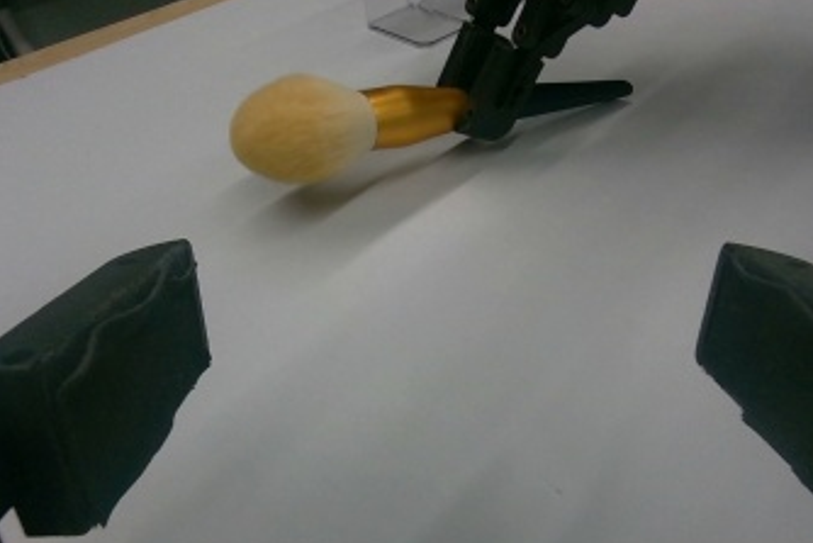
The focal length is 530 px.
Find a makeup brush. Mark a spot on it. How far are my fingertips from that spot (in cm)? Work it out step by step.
Where the fingertips would meet: at (439, 262), depth ≈ 10.8 cm
Makeup brush: at (307, 125), depth ≈ 19.0 cm
Ahead = object depth − fingertip depth = 19.0 − 10.8 = 8.2 cm
Right of the fingertips ≈ -4.4 cm
Down from the fingertips ≈ -5.3 cm
Straight-line distance = √(ahead² + right² + down²) = √(8.2² + (-4.4)² + (-5.3)²) = 10.7 cm
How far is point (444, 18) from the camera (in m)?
0.343
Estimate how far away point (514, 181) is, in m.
0.235
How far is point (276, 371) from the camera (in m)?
0.173
